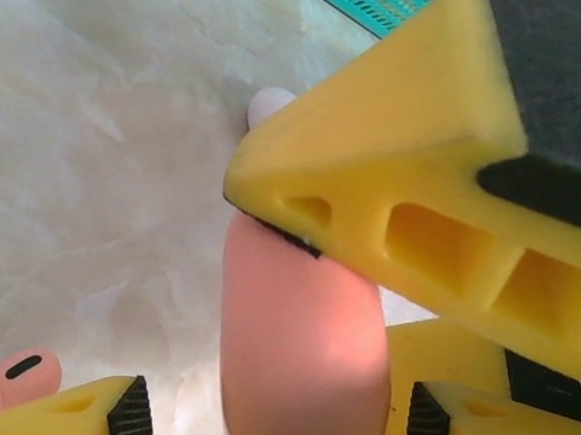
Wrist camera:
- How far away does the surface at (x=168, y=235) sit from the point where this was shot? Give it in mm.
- ~189 millimetres
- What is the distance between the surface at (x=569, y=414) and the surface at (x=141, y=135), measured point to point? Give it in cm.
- ~15.2 centimetres
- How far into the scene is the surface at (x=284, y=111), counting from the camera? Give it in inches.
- ~3.1 inches
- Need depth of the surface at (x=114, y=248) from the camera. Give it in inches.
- ~6.6 inches
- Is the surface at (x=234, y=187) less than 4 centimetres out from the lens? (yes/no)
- no
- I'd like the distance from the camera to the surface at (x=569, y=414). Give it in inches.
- ~4.7 inches
